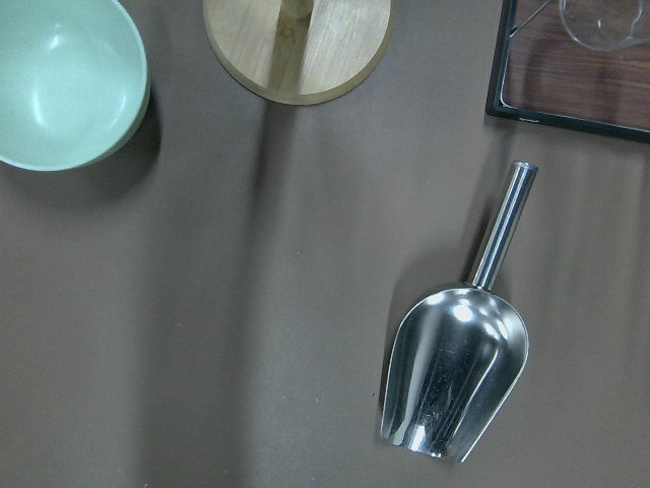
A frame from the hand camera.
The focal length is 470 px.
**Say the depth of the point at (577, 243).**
It's roughly 387 mm from the lens.

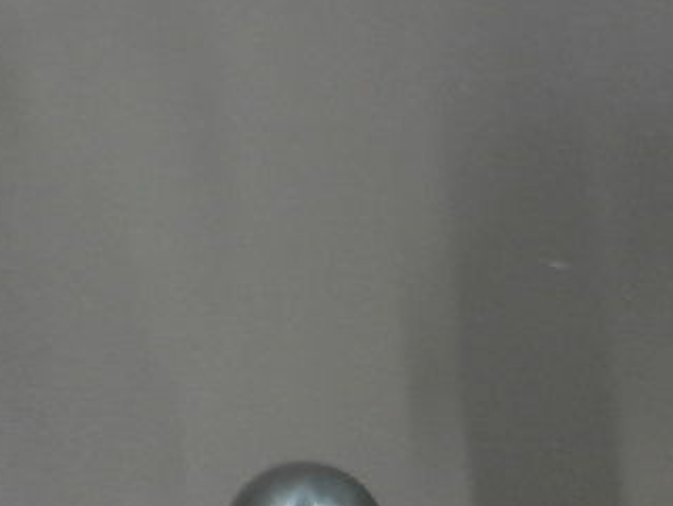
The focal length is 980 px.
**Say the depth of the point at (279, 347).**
It's roughly 215 mm from the lens.

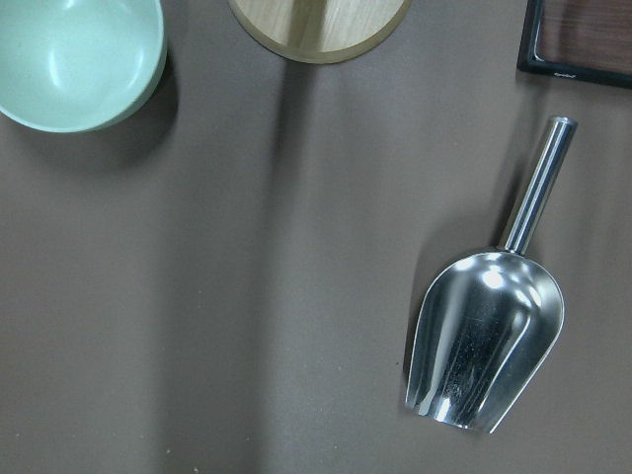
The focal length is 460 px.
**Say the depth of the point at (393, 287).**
It's roughly 360 mm from the lens.

